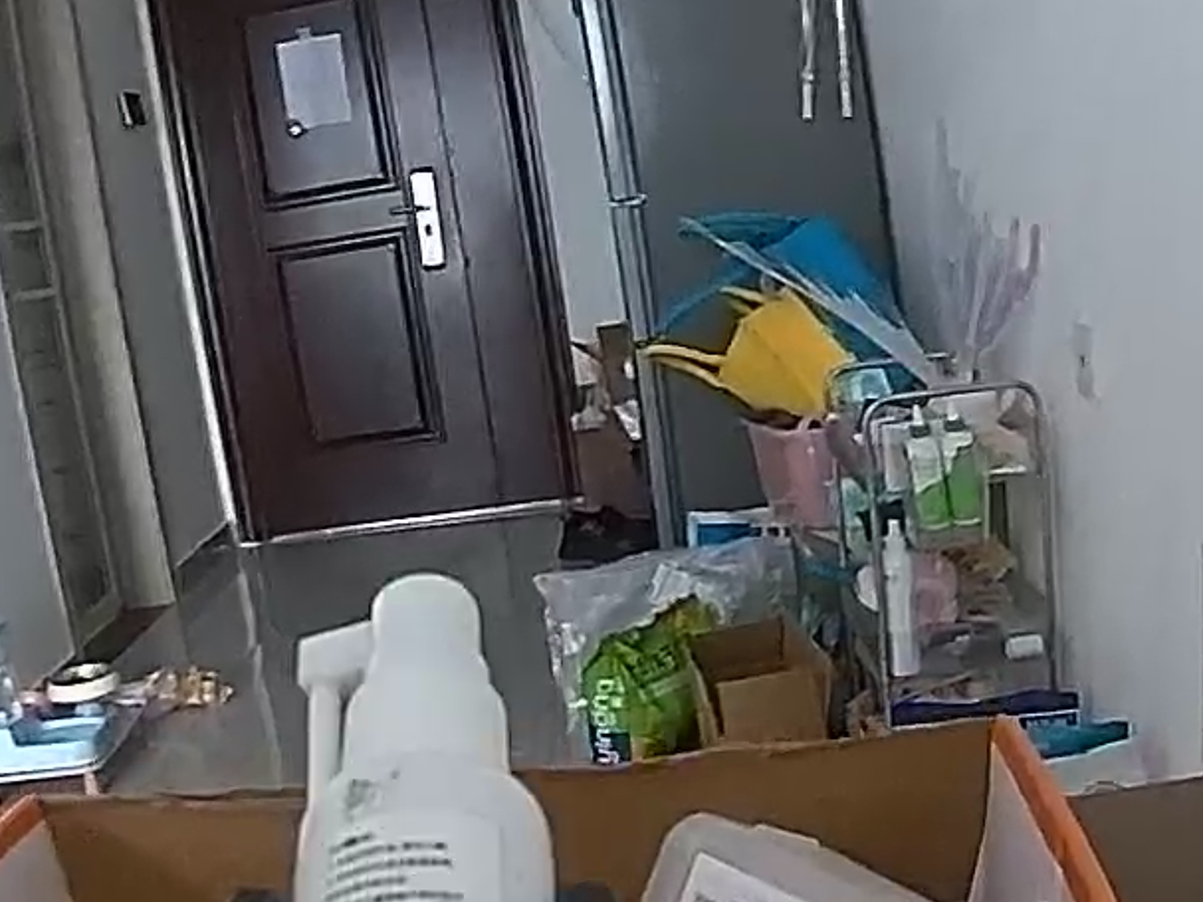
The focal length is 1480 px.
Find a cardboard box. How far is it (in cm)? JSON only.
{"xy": [764, 688], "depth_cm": 210.1}
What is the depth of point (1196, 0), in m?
1.112
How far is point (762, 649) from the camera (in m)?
2.311
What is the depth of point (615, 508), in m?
4.159
